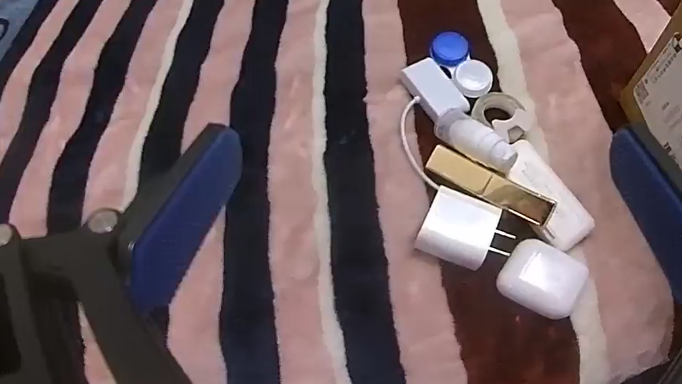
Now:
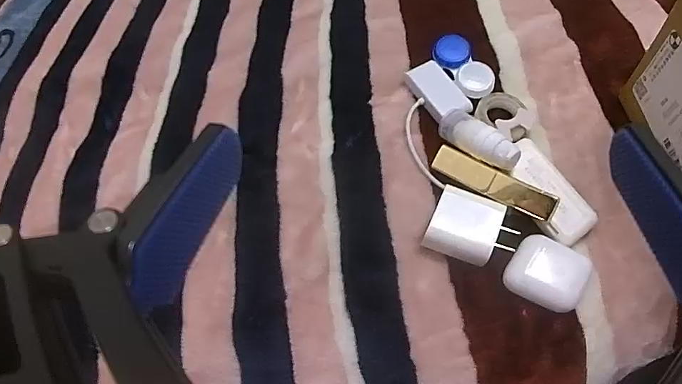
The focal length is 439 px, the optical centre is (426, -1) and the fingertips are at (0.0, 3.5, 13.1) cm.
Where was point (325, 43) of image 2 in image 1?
[320, 38]
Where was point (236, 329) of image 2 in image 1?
[222, 328]
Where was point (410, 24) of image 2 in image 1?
[408, 21]
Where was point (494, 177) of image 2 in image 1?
[490, 179]
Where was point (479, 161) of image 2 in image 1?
[475, 162]
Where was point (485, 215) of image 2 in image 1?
[480, 218]
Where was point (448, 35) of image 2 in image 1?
[446, 32]
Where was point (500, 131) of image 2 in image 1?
[497, 132]
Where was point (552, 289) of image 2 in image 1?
[546, 294]
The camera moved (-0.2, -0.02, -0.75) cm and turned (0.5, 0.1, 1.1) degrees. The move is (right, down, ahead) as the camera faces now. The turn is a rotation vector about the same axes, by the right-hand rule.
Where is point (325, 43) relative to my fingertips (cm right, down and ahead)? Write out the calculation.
In image 1: (320, 38)
Lens distortion: small
Without the rotation = (320, 38) rotated by (-0.5, -0.1, -1.1) degrees = (320, 44)
Shift in x = 320 - 325 = -5 px, too small to triangulate
Estimated depth: about 37.1 cm
Right of the camera: about -8.7 cm
Down from the camera: about 3.9 cm
Offset = (right, down, depth) - fingertips = (-8.7, 3.9, 37.1) - (0.0, 3.5, 13.1) = (-8.7, 0.4, 24.0) cm
Between the fingers? no
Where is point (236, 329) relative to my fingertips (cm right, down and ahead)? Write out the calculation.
In image 1: (222, 328)
Lens distortion: too large to triangulate
Estimated depth: about 18.5 cm
Right of the camera: about -11.2 cm
Down from the camera: about 19.4 cm
Offset = (right, down, depth) - fingertips = (-11.2, 19.4, 18.5) - (0.0, 3.5, 13.1) = (-11.2, 15.9, 5.4) cm
Between the fingers? no
